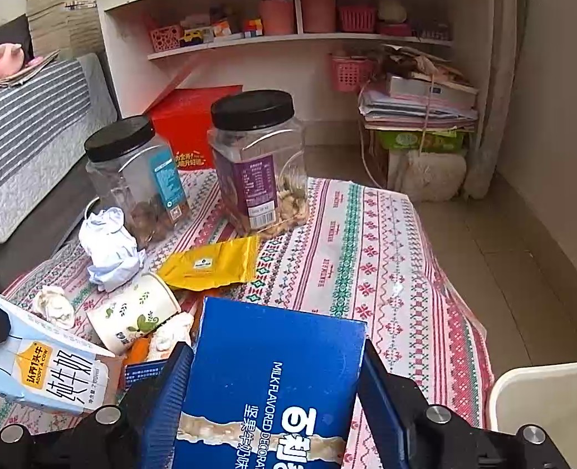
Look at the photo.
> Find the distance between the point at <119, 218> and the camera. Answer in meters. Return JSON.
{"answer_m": 0.386}
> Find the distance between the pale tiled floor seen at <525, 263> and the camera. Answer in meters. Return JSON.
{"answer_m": 0.721}
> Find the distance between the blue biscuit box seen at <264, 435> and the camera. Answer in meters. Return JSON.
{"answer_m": 0.087}
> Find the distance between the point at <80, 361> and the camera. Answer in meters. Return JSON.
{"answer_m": 0.167}
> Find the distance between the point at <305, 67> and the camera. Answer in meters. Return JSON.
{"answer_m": 1.135}
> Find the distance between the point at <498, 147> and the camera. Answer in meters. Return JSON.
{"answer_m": 0.804}
